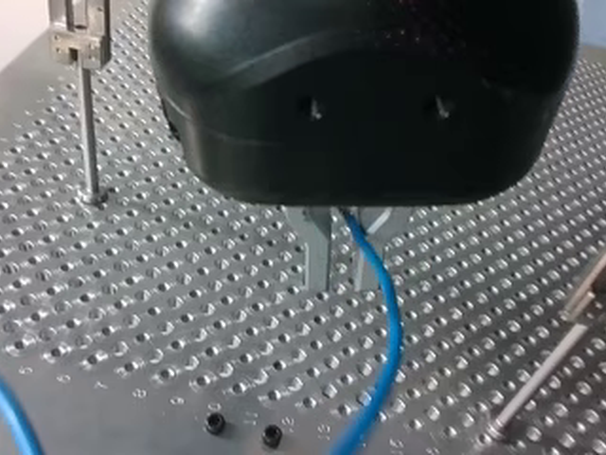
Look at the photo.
How far do you reckon the surface at (99, 173) is from the surface at (171, 391)?
1. 9.7 centimeters 2. 19.2 centimeters
2
From this vantage point, how far off is the surface at (548, 334)?
1. 38.9 centimeters 2. 77.4 centimeters 3. 19.6 centimeters
1
Find the distance between the surface at (99, 173) and the camera.
1. 68.4 centimeters 2. 109.8 centimeters 3. 26.5 centimeters 4. 42.6 centimeters
4
Work out how far the surface at (131, 410) is from the camera's viewpoint.
1. 19.0 centimeters 2. 7.9 centimeters 3. 29.5 centimeters 4. 12.2 centimeters
3
